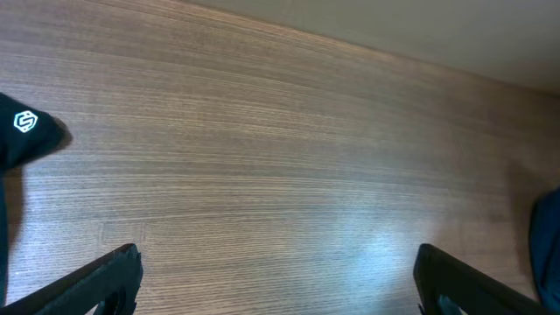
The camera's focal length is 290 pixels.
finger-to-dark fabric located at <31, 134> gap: 278 millimetres
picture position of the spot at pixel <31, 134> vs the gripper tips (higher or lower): higher
